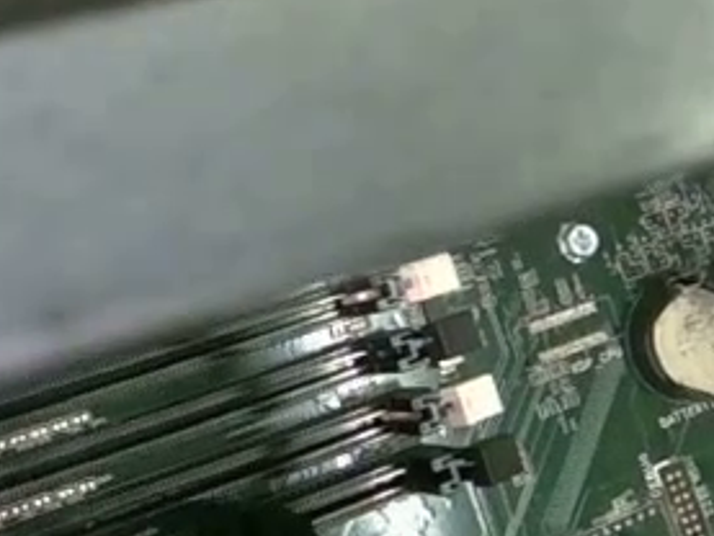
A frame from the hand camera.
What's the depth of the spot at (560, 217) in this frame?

202 mm.

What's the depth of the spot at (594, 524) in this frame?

196 mm.

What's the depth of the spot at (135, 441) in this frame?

165 mm.

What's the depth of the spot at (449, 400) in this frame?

171 mm.

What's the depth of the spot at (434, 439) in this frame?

178 mm.

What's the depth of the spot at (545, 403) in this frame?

196 mm.

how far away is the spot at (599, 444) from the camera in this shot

199 mm.

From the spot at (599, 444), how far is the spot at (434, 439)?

37 mm.

